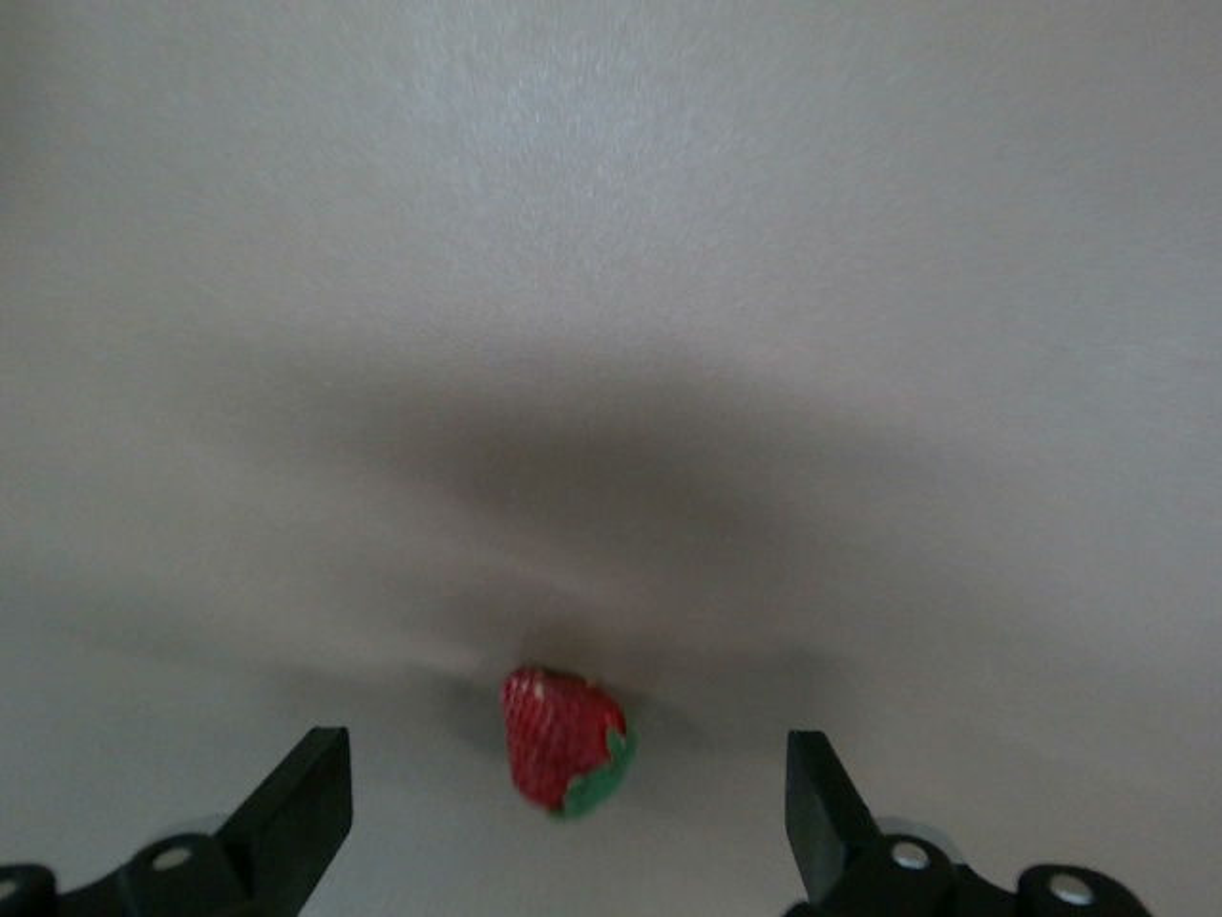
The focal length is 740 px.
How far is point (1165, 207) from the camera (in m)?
0.165
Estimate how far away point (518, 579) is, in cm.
18.3
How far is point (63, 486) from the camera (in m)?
0.174
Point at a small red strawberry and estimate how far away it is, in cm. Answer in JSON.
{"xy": [569, 736], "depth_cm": 17.8}
